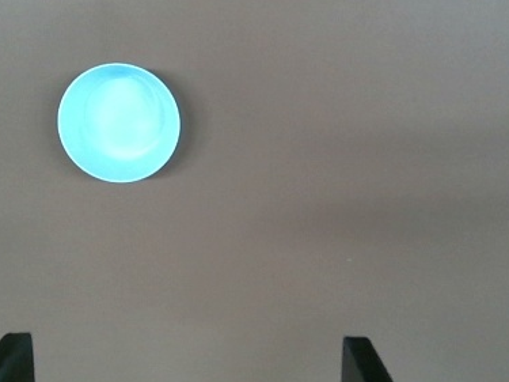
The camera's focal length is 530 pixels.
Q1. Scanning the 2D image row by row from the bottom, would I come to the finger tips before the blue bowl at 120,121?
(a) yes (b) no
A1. a

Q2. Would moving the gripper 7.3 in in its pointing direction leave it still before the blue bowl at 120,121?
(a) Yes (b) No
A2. a

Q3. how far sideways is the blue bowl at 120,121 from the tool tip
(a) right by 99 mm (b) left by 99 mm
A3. b

